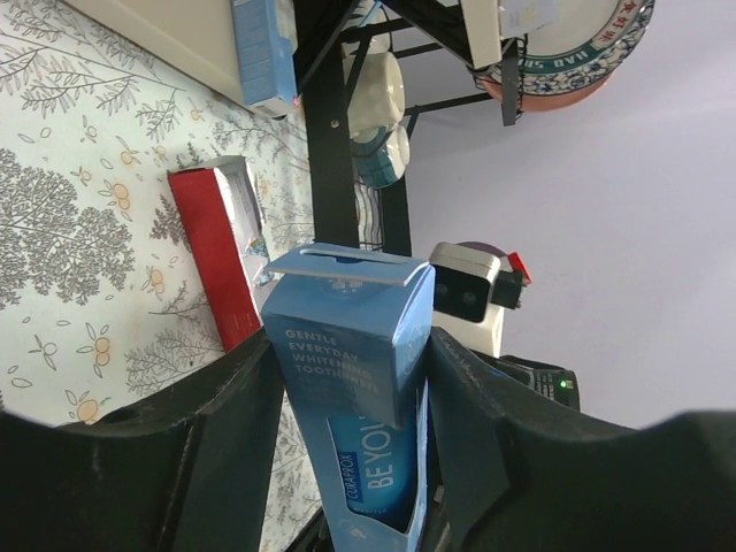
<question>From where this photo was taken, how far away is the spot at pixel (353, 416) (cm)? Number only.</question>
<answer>14.0</answer>
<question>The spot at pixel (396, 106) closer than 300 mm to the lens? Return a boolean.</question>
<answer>false</answer>
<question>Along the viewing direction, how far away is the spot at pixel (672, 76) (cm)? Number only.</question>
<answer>67.2</answer>
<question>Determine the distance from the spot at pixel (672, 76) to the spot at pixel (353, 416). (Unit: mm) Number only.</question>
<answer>794</answer>
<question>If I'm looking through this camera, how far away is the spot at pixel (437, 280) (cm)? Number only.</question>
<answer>27.9</answer>
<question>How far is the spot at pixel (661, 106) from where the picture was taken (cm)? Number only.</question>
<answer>67.7</answer>
